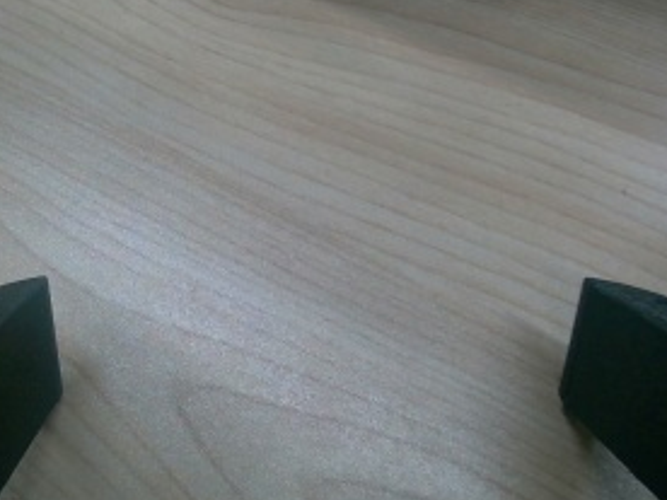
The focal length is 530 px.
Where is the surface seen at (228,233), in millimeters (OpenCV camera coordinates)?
(-20, -3, 96)

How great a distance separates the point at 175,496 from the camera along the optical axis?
0.240ft

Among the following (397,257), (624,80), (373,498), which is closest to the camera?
(373,498)

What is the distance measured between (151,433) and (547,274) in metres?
0.07

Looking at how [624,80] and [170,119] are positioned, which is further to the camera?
[624,80]

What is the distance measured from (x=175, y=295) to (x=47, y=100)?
5.6 centimetres

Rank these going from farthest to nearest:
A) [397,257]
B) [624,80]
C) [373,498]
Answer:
1. [624,80]
2. [397,257]
3. [373,498]

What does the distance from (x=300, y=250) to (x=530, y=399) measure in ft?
0.15

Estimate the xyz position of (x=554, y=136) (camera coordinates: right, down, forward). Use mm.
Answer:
(46, -24, 117)

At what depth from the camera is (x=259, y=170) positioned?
0.340 ft

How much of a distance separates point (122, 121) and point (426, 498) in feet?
0.29

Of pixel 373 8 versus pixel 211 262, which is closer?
pixel 211 262

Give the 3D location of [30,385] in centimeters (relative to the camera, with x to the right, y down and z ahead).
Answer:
(-3.8, 1.7, 6.2)

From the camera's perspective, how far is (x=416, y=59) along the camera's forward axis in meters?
0.12

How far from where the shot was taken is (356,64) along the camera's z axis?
12.2 cm

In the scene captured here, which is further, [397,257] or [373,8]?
[373,8]

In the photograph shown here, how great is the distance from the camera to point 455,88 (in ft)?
0.40

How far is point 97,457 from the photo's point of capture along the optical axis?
0.07 meters

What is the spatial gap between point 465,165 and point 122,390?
0.255 feet

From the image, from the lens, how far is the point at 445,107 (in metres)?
0.12

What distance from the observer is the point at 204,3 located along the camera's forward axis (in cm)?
12.7

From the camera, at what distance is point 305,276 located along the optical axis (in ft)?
0.31
